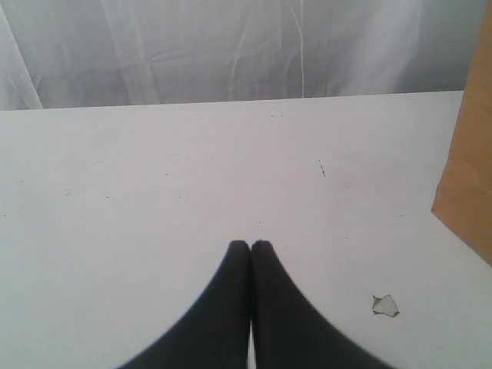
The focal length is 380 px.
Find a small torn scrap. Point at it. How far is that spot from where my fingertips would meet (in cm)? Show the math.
Where the fingertips would meet: at (250, 268), depth ≈ 12.0 cm
Small torn scrap: at (385, 305), depth ≈ 31.8 cm
Forward = object depth - fingertip depth = 31.8 - 12.0 = 19.8 cm
Right of the fingertips ≈ 11.5 cm
Down from the fingertips ≈ 8.3 cm
Distance = √(forward² + right² + down²) = √(19.8² + 11.5² + 8.3²) = 24.4 cm
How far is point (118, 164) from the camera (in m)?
0.551
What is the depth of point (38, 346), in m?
0.300
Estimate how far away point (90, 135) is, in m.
0.644
